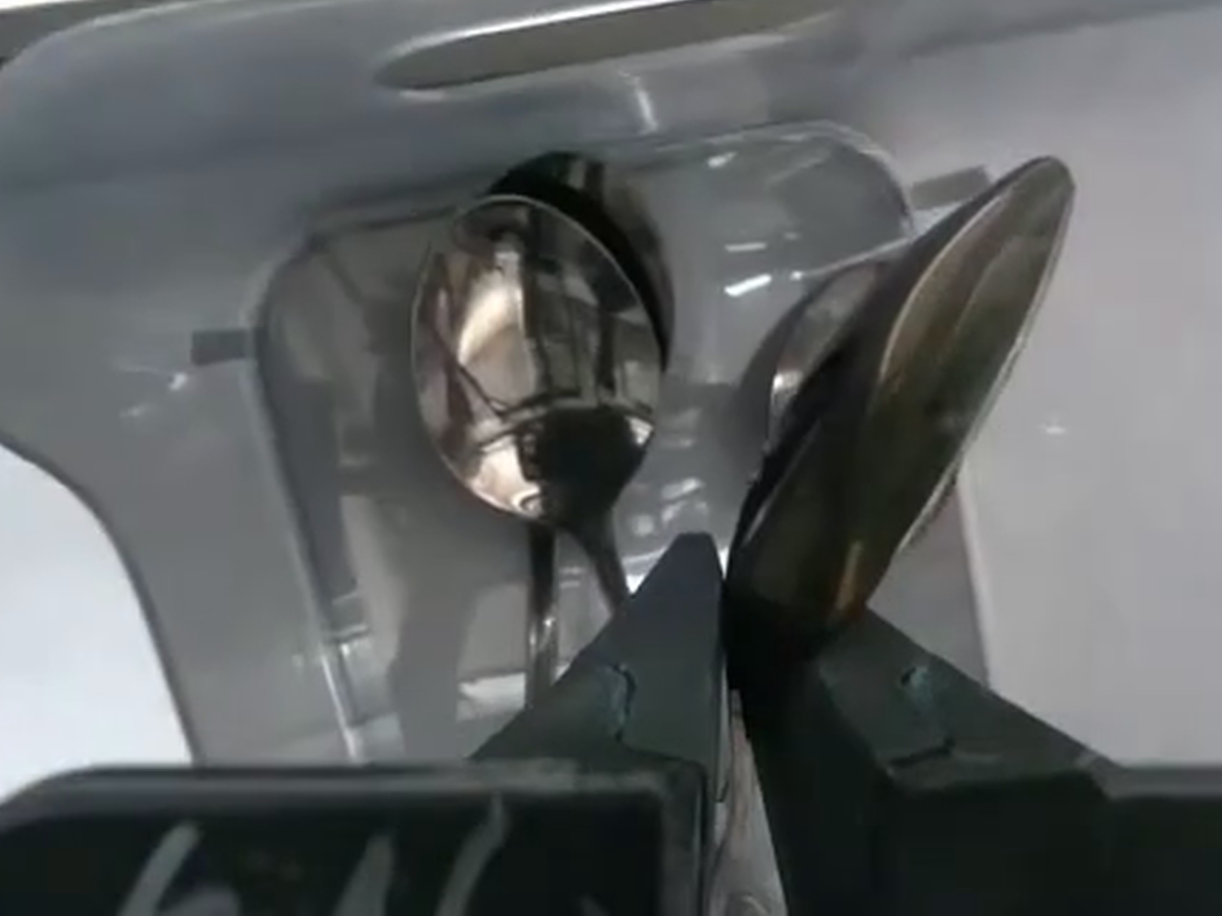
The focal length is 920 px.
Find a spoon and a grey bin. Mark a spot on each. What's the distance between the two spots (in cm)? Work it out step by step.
Spoon: pixel (534, 321), depth ≈ 13.9 cm
Grey bin: pixel (1056, 9), depth ≈ 16.7 cm
Gap across the image ≈ 11.0 cm
Depth gap = 16.7 - 13.9 = 2.8 cm
Total distance = √(gap across the image² + depth gap²) = √(11.0² + 2.8²) = 11.4 cm
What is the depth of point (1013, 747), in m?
0.060
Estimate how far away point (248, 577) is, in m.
0.153
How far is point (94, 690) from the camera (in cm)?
14.8
